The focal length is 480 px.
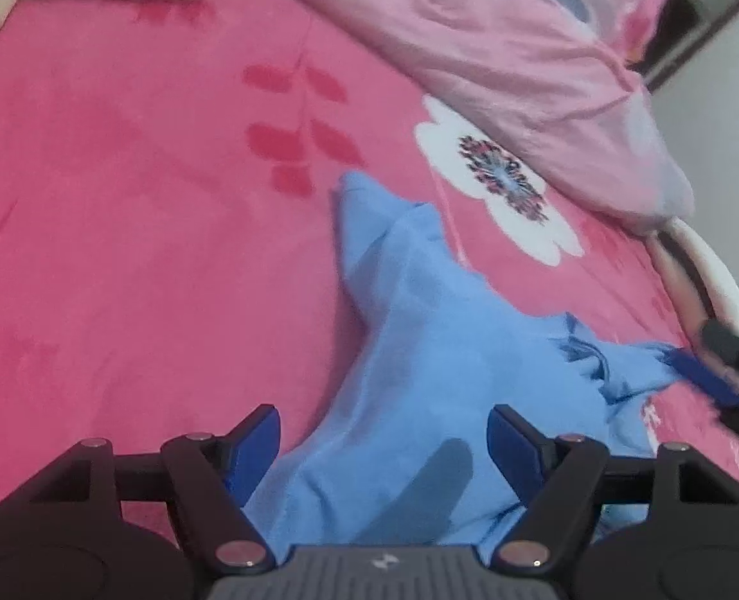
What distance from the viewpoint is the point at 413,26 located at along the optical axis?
0.500 meters

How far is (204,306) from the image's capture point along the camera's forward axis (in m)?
0.206

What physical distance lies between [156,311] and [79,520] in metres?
0.139

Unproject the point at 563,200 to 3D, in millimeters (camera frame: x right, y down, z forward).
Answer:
(265, -136, 610)

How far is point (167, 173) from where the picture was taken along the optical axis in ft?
0.779

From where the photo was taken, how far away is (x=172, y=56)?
30.3 cm

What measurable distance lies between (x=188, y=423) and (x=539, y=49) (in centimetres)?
62.5

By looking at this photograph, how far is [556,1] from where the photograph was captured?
0.584m

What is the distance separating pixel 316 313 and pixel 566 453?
0.552 ft

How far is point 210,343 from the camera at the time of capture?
199 mm

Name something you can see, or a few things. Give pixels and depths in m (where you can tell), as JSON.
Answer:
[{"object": "crumpled pink duvet", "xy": [482, 11], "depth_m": 0.545}, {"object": "light blue garment", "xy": [431, 351]}, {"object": "pink bedspread", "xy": [90, 223], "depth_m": 0.192}]

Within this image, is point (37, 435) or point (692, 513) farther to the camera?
point (37, 435)

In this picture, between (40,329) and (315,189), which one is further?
(315,189)

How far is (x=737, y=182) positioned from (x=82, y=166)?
2.008m

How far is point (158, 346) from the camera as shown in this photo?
7.18 inches

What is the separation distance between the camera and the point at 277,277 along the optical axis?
9.57 inches

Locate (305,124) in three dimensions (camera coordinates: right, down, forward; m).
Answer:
(-0.049, -0.134, 0.349)

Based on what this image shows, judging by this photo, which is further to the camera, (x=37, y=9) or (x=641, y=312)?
(x=641, y=312)
